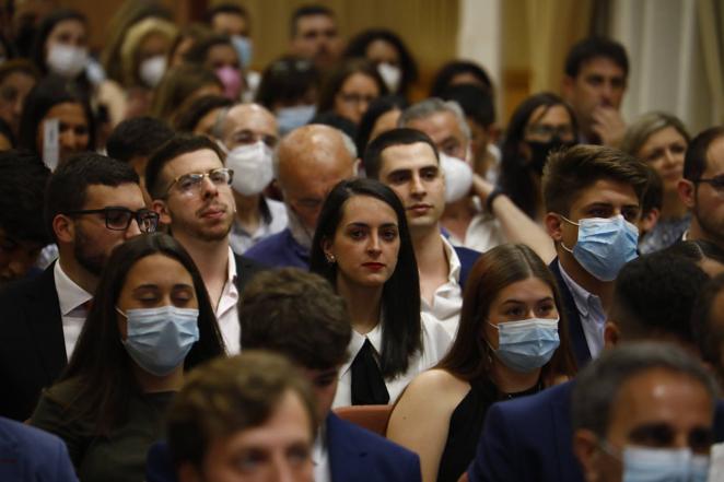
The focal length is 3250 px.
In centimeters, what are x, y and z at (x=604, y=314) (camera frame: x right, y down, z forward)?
(86, 26, 1159)

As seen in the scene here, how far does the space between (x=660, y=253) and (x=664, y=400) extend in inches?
91.7

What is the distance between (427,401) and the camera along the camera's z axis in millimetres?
9984

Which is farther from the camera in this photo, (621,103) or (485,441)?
(621,103)

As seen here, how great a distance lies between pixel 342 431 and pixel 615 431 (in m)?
1.66

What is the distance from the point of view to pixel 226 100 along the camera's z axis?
640 inches

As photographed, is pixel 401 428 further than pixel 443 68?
No

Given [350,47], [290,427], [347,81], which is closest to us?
[290,427]

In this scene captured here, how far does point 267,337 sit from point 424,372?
194 centimetres

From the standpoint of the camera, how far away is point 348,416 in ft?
32.7

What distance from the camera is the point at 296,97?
731 inches

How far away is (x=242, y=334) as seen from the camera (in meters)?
8.46

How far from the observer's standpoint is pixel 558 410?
8414 mm

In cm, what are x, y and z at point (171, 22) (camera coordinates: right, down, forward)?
(-135, -154, 2295)

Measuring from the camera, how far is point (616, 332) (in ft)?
28.8

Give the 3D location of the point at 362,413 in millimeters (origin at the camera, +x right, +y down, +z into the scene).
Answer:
(2, 533, 10031)

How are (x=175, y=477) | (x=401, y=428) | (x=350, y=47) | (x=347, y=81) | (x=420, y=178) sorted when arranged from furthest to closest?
1. (x=350, y=47)
2. (x=347, y=81)
3. (x=420, y=178)
4. (x=401, y=428)
5. (x=175, y=477)

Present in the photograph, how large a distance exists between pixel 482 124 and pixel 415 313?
226 inches

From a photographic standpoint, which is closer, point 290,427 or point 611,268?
point 290,427

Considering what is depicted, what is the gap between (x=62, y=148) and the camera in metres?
15.6

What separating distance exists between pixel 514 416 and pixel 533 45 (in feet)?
43.3

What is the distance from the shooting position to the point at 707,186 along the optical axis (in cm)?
1254

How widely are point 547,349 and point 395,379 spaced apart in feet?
3.99
